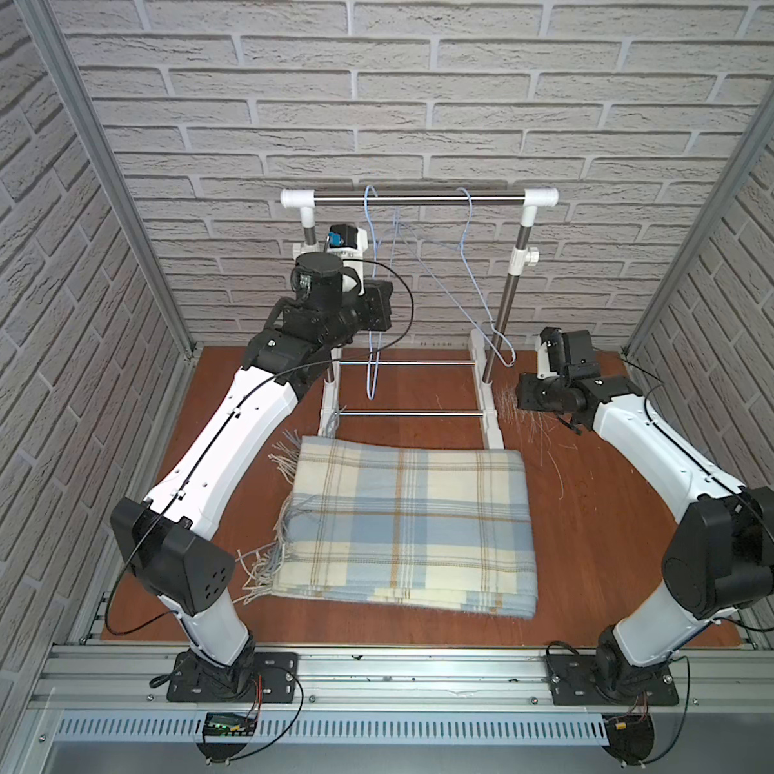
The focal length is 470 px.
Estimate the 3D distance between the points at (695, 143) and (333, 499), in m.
0.957
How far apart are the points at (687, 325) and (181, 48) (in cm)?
112.7
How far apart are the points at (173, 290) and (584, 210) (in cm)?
94.9
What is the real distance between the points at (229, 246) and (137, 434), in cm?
46.7
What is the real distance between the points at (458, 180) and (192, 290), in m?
0.669
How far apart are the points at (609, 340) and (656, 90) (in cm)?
60.5
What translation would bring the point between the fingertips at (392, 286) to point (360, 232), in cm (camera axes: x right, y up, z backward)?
-4.5, 5.1, 10.1
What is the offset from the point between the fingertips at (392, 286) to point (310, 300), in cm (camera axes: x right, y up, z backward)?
-9.6, -6.2, 20.0
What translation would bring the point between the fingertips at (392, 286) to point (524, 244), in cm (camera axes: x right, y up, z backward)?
22.7, 8.8, -7.1
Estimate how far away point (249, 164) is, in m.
0.903
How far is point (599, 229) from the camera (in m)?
1.006
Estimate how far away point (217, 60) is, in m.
0.769
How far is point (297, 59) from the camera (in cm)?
76.7
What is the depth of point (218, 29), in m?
0.734
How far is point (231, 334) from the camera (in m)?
1.242
